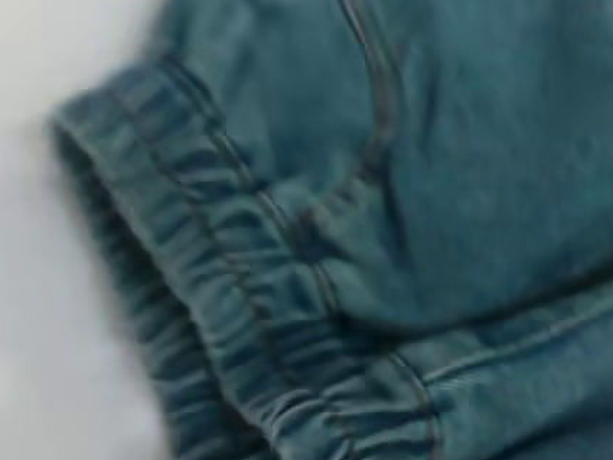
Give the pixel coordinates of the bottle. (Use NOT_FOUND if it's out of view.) NOT_FOUND
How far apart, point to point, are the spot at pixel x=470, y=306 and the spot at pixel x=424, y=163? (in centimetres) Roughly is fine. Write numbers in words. Five centimetres
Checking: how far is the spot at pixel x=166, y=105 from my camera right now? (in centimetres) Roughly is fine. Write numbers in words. Twenty-seven centimetres
